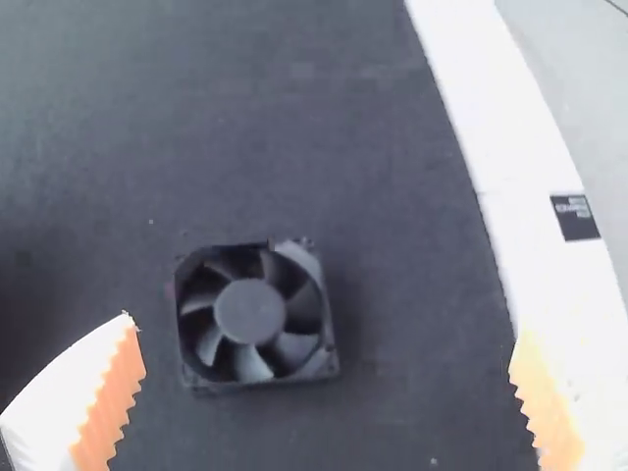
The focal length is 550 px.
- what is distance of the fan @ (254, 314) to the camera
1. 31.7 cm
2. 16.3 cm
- 1
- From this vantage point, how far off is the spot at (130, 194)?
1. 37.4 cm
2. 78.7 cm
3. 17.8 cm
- 1
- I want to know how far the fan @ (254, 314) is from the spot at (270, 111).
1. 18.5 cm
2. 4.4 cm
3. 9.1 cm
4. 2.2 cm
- 1
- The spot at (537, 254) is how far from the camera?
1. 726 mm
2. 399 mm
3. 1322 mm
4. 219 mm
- 2
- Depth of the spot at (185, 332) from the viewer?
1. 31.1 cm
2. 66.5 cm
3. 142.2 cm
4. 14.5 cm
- 1
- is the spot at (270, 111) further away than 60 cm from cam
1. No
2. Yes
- 1
